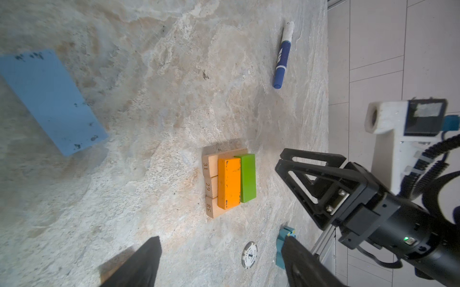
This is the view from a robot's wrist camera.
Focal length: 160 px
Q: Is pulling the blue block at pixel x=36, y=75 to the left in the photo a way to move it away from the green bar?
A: yes
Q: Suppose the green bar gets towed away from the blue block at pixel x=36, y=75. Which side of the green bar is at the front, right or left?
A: right
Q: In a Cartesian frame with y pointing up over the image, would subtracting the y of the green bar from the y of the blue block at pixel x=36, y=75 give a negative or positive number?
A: positive
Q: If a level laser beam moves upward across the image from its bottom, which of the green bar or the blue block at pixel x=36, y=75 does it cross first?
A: the green bar
